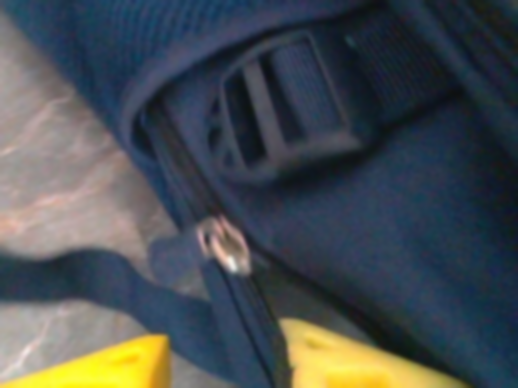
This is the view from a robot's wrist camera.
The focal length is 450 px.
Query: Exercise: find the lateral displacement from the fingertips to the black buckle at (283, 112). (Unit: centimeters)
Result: right: 1.4cm
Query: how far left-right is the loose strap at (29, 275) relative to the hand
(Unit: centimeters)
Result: left: 7.9cm
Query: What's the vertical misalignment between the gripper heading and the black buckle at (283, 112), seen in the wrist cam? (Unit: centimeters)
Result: up: 4.2cm
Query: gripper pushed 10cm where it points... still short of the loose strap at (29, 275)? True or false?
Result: false
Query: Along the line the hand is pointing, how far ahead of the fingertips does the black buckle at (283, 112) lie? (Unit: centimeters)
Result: 2.9cm
